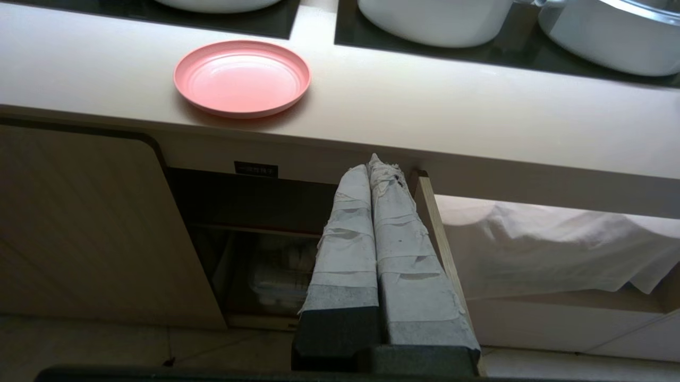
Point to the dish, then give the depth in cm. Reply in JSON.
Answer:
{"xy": [242, 77], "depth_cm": 51.9}

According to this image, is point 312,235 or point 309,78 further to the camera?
point 312,235

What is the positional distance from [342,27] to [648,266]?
101.2cm

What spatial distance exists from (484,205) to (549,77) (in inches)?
11.57

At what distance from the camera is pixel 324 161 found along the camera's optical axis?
1.630 feet

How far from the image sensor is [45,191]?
561 mm

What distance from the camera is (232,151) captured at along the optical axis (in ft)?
1.611

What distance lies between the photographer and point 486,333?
1.103 meters

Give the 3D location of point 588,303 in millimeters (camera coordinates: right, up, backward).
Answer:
(689, -312, -941)

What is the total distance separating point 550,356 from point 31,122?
1558 mm

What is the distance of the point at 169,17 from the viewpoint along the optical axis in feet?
2.005

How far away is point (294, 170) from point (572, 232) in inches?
27.02

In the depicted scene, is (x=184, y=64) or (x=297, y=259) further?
(x=297, y=259)

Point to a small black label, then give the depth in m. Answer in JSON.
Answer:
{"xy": [256, 169], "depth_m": 0.524}

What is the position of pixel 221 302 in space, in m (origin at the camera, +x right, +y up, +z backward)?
(-0.346, -0.315, -0.963)

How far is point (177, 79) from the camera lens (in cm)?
46.5

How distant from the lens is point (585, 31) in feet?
2.163

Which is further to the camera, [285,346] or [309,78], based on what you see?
[285,346]

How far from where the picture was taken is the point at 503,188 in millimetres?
520
